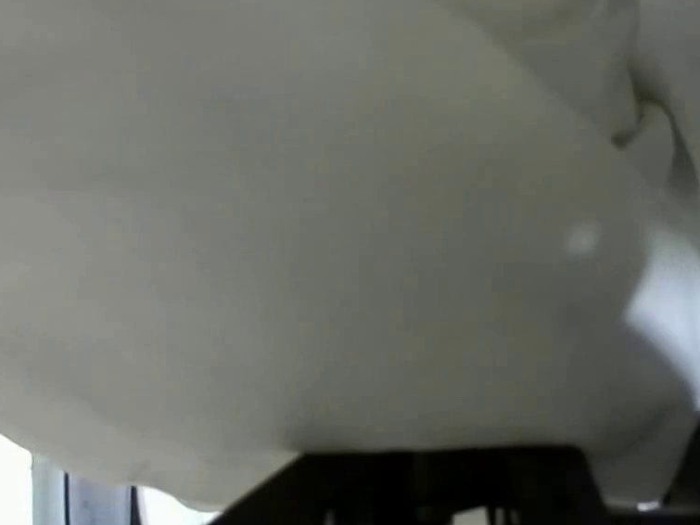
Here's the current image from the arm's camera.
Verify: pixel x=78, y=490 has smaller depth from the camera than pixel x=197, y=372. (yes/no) no
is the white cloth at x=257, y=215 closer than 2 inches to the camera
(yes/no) no
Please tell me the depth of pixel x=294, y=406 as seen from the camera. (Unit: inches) 4.8 inches
